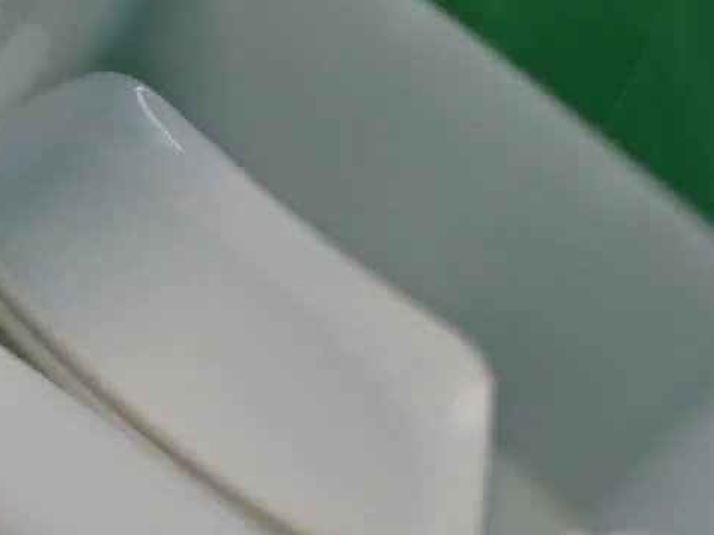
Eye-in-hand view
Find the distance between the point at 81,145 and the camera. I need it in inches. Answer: 22
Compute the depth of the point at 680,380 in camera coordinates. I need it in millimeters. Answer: 667
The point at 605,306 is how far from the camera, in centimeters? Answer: 66
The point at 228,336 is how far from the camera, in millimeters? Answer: 547
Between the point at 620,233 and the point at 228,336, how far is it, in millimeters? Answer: 210
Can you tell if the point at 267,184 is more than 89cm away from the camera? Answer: No.
